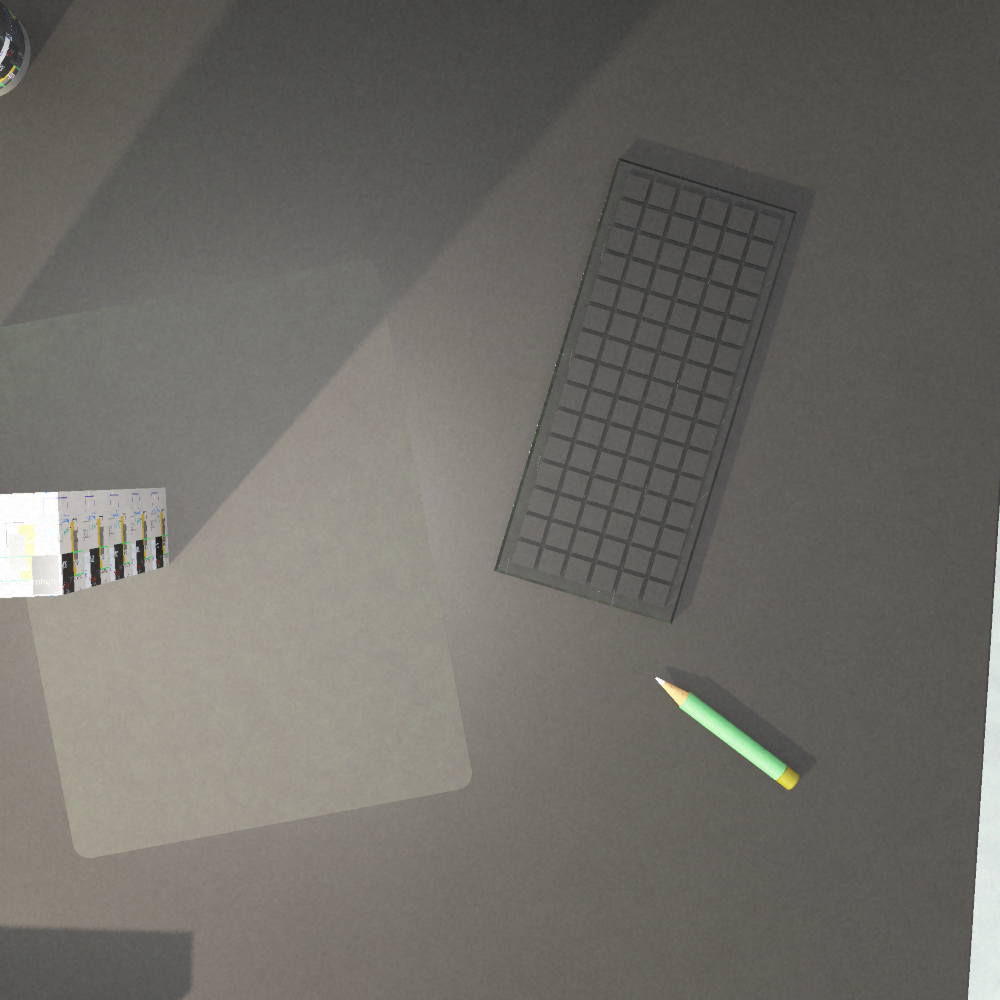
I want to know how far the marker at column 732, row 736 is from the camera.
1.26 m.
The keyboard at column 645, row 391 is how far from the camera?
1.26 m.
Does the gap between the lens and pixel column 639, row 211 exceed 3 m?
No.
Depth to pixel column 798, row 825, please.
1.27 m.
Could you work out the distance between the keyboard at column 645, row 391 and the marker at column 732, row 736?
0.25 m.
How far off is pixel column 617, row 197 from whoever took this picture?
1.25 m.
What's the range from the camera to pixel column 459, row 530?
1.27 m.
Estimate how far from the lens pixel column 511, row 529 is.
1.26 m.
